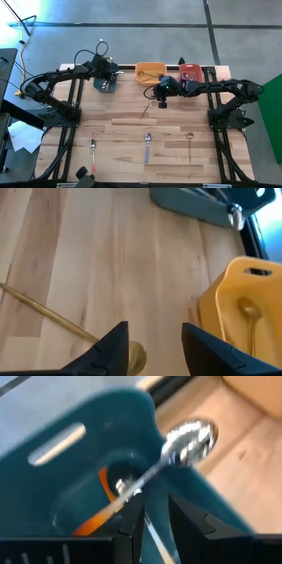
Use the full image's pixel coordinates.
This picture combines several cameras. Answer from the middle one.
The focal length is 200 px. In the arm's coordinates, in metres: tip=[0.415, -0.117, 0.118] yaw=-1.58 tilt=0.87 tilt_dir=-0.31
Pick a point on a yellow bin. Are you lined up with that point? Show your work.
Yellow bin: at (264, 290)
Spot straight below the gripper: (115, 360)
Offset right in the picture ≈ 0.206 m
Offset up in the picture ≈ 0.101 m
Picture right, in the arm's axes = (cos(yaw), sin(yaw)) = (cos(-1.58), sin(-1.58)) = (-0.009, -1.000)
Picture up, in the arm's axes = (-sin(yaw), cos(yaw)) = (1.000, -0.009)
Move = offset right × picture right + offset up × picture up = 0.206 × (-0.009, -1.000) + 0.101 × (1.000, -0.009) = (0.099, -0.207) m
New position = tip + move = (0.415, -0.117) + (0.099, -0.207) = (0.514, -0.324) m
Distance to move = √(0.099² + (-0.207)²) = 0.229 m
Lined up (within 0.02 m)? 0.229 ≥ 0.02, so no
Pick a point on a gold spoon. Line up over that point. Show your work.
Gold spoon: at (49, 313)
Spot straight below the gripper: (115, 360)
Offset right in the picture ≈ -0.076 m
Offset up in the picture ≈ 0.043 m
Picture right, in the arm's axes = (cos(yaw), sin(yaw)) = (cos(-1.58), sin(-1.58)) = (-0.009, -1.000)
Picture up, in the arm's axes = (-sin(yaw), cos(yaw)) = (1.000, -0.009)
Move = offset right × picture right + offset up × picture up = -0.076 × (-0.009, -1.000) + 0.043 × (1.000, -0.009) = (0.044, 0.076) m
New position = tip + move = (0.415, -0.117) + (0.044, 0.076) = (0.459, -0.041) m
Distance to move = √(0.044² + 0.076²) = 0.088 m
Already lined up (within 0.02 m)? 0.088 ≥ 0.02, so no
